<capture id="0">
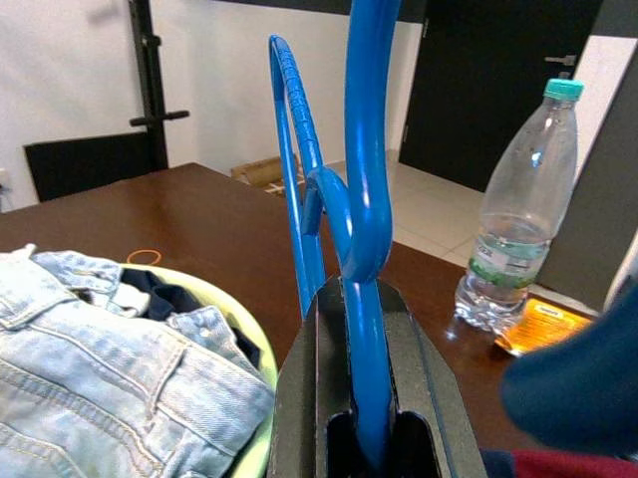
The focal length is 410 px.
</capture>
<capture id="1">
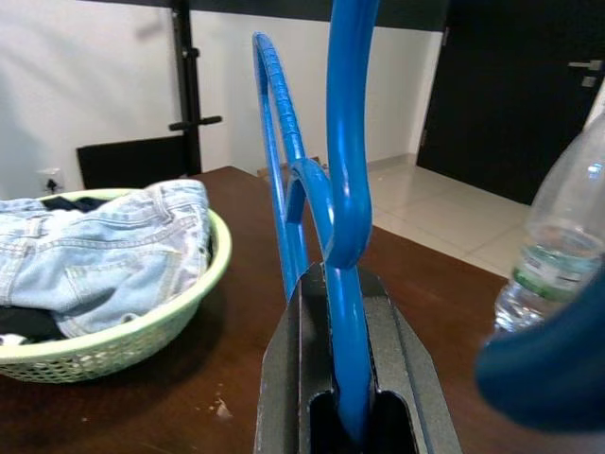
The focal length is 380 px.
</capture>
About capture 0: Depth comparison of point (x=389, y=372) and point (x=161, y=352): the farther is point (x=161, y=352).
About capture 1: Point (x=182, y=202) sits 461 millimetres from the camera.
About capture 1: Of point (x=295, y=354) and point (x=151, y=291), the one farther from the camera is point (x=151, y=291).
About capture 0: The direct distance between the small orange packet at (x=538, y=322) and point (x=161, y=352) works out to 417 millimetres.
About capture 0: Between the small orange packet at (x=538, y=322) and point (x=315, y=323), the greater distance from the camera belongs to the small orange packet at (x=538, y=322).
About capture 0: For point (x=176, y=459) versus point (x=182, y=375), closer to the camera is point (x=176, y=459).
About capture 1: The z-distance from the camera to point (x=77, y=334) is 355 millimetres.
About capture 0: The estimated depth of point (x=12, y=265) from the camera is 343 millimetres.
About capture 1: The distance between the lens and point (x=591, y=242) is 362 millimetres.
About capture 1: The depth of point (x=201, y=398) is 363 millimetres.
